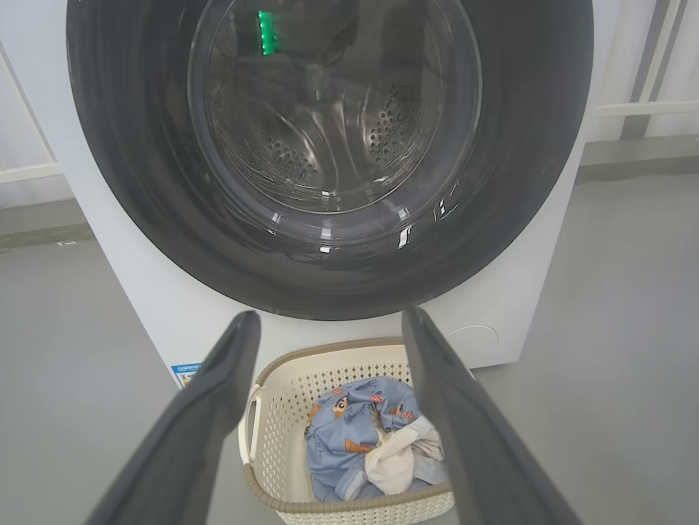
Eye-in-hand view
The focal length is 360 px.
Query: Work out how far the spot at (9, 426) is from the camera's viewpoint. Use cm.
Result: 59.6
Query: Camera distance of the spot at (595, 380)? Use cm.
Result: 60.7
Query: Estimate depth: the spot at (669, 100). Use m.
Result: 1.265
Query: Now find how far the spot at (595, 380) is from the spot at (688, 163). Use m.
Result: 1.154
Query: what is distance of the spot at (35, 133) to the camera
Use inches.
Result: 38.5
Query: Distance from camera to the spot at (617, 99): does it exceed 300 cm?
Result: no
